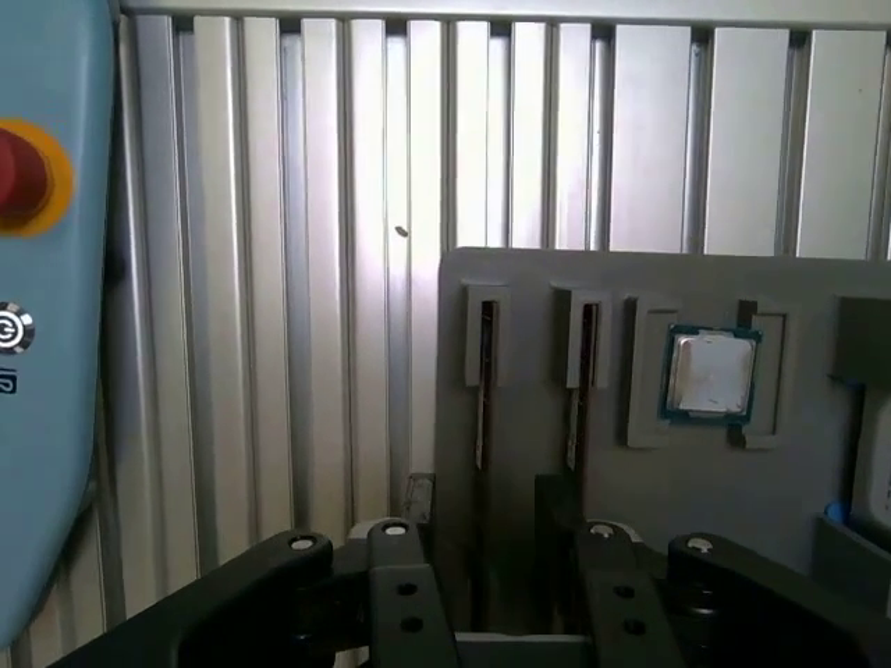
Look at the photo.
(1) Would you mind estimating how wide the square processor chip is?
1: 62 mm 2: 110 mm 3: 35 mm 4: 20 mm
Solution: 3
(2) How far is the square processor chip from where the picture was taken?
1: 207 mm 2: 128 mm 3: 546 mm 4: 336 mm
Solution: 1
